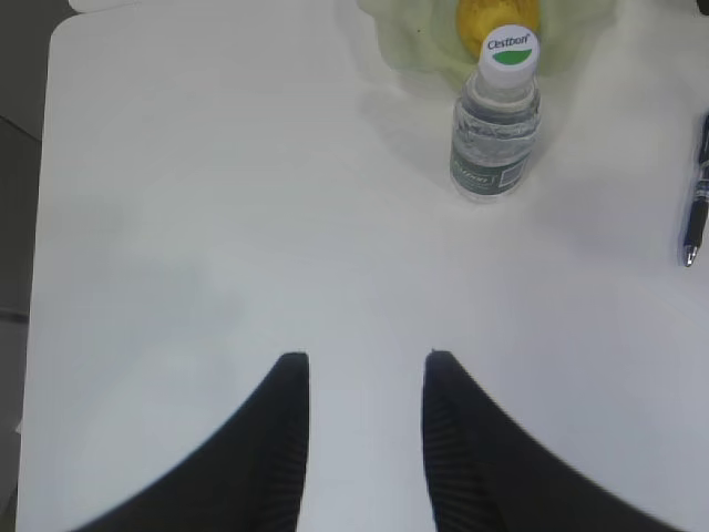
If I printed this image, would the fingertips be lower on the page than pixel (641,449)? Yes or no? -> No.
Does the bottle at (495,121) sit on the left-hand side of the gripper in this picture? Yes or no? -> No.
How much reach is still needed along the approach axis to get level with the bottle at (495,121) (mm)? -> 252 millimeters.
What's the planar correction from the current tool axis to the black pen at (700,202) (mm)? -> Right by 266 millimeters, down by 47 millimeters.
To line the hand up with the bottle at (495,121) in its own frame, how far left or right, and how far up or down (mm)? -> Right by 86 millimeters, up by 24 millimeters.
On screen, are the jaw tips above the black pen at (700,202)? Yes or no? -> No.
